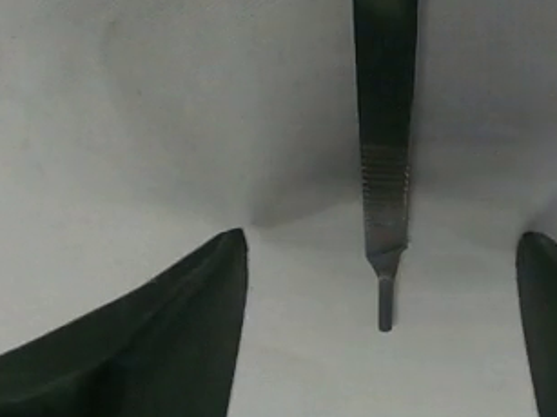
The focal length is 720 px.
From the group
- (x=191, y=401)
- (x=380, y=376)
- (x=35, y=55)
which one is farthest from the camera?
(x=380, y=376)

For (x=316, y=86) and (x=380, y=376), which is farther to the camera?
(x=380, y=376)

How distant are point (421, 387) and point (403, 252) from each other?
0.063 meters

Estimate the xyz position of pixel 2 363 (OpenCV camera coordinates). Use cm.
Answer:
(-3.2, 1.8, 9.0)

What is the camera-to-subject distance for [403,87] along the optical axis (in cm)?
12.4

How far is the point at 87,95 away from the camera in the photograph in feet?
0.465

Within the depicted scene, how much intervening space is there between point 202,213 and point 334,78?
0.166ft

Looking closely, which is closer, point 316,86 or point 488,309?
point 316,86

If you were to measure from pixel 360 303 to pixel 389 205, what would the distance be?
0.129 ft

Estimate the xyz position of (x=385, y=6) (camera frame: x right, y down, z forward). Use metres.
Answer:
(0.017, -0.033, 0.113)

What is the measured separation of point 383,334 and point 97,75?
0.327 feet

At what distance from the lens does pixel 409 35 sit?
4.56 inches

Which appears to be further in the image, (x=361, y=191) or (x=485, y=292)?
(x=485, y=292)

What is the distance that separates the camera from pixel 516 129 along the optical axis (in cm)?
12.9

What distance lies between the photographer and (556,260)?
0.121m

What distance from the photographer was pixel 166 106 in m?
0.141

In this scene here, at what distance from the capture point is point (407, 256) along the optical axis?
163 mm

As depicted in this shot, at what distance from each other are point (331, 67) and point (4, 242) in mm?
101

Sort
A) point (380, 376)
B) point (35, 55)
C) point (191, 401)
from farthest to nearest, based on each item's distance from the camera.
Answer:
point (380, 376), point (35, 55), point (191, 401)

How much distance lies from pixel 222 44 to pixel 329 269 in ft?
0.216

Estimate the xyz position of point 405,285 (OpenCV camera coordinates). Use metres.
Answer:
(0.031, 0.019, 0.172)

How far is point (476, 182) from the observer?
14.1 centimetres

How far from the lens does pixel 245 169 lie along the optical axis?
15.0cm
